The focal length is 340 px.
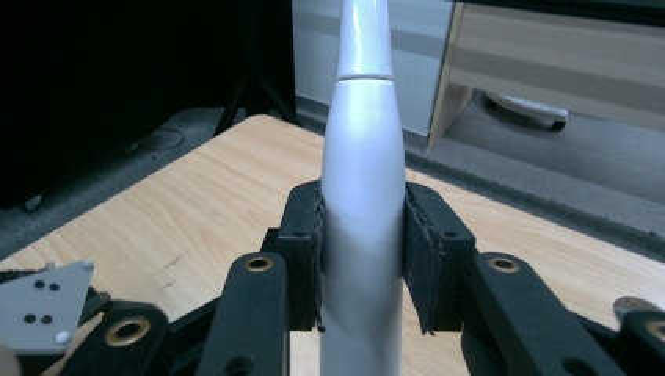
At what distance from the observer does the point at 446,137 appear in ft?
5.070

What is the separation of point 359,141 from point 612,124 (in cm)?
203.6

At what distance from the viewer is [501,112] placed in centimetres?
170.3

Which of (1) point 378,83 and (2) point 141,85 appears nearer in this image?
(1) point 378,83

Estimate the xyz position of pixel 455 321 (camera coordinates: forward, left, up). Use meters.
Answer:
(0.078, -0.028, -0.031)

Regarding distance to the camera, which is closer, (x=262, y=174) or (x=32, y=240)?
(x=262, y=174)

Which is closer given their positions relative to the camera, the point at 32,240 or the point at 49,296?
the point at 49,296

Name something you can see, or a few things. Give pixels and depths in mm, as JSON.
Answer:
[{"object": "white toothbrush", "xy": [361, 195], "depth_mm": 88}]

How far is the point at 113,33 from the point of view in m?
1.189

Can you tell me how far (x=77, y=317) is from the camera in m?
0.194

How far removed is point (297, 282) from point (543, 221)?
15.63 inches

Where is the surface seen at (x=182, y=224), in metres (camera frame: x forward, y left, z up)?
(0.392, 0.172, -0.043)

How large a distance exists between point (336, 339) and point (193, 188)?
15.33 inches

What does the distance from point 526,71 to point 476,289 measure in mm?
1299

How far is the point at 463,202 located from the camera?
41.1 cm

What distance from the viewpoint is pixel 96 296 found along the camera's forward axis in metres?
0.267

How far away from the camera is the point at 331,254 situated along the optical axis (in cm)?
9.3

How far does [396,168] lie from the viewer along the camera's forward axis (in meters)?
0.091
